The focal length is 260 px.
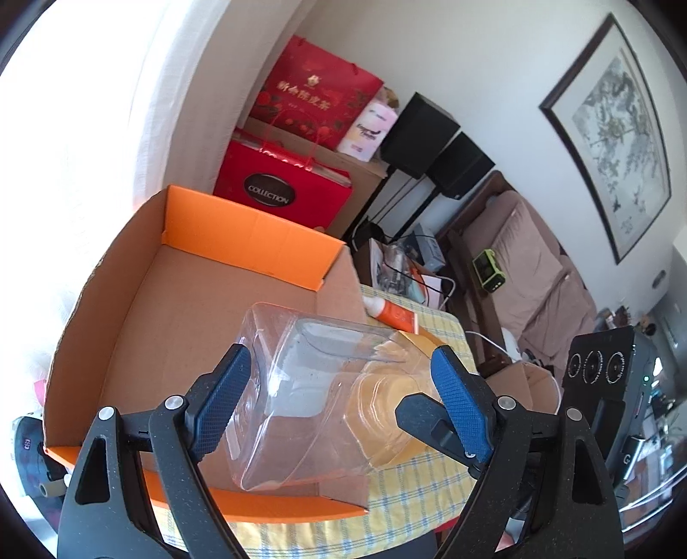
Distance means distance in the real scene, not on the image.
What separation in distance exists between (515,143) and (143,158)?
124.6 centimetres

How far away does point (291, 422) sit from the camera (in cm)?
10.4

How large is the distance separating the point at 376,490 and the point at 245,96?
54.0 centimetres

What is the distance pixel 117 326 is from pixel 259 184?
403mm

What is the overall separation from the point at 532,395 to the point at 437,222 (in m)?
0.84

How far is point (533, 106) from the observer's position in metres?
0.72

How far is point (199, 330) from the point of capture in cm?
25.9

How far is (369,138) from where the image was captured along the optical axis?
0.59 m

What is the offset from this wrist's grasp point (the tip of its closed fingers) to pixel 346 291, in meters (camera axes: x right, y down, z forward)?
(0.006, -0.018, 0.177)

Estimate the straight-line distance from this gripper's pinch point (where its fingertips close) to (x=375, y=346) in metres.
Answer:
0.02

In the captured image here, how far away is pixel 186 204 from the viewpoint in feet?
0.86

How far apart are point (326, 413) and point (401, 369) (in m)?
0.05

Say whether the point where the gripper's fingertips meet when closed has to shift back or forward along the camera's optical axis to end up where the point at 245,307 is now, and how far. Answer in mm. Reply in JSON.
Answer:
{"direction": "forward", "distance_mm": 178}

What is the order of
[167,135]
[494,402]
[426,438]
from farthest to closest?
[167,135], [426,438], [494,402]

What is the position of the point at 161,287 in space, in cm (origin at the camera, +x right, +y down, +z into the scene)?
(-21.2, 1.3, 26.0)

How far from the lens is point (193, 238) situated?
293mm

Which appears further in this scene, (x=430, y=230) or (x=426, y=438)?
(x=430, y=230)

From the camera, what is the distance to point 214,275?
0.31m

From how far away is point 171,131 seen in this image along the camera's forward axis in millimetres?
190

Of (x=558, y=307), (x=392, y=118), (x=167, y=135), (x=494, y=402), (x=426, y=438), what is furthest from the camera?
(x=558, y=307)

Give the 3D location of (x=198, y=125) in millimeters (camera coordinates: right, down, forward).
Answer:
(-201, -213, 289)

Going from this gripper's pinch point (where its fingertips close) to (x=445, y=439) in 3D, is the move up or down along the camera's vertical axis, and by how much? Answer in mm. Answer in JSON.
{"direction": "down", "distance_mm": 32}

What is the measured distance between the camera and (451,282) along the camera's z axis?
3.029 ft

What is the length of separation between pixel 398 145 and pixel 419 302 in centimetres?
46.9

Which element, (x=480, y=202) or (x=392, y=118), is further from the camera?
(x=480, y=202)

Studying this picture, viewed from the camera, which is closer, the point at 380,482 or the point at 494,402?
the point at 494,402

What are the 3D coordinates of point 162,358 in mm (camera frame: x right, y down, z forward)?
(-183, 83, 216)
